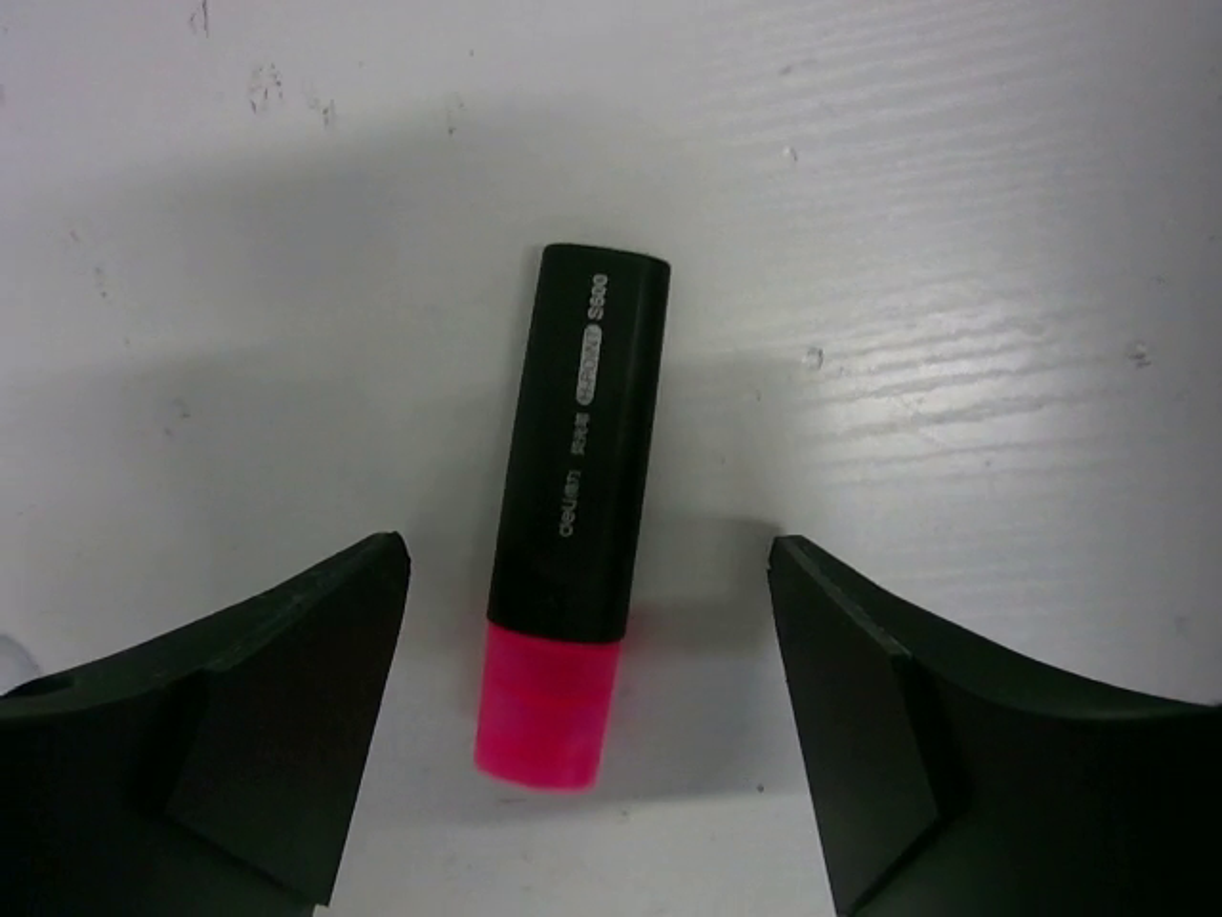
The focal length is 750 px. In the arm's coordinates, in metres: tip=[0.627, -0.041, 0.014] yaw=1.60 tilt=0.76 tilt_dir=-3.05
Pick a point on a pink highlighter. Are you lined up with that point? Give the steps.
Pink highlighter: at (583, 425)
Where the gripper would land if it went straight down: (586, 550)
Offset right in the image: about 0.001 m
Offset up in the image: about 0.026 m
Image right, in the arm's axes = (cos(yaw), sin(yaw)) = (cos(1.60), sin(1.60)) = (-0.029, 1.000)
Image up, in the arm's axes = (-sin(yaw), cos(yaw)) = (-1.000, -0.029)
Move = offset right * image right + offset up * image up = 0.001 * (-0.029, 1.000) + 0.026 * (-1.000, -0.029) = (-0.026, 0.000) m
New position = tip + move = (0.627, -0.041) + (-0.026, 0.000) = (0.601, -0.041) m
Distance to move = sqrt((-0.026)^2 + 0.000^2) = 0.026 m
Lined up (within 0.02 m)? 0.026 >= 0.02, so no
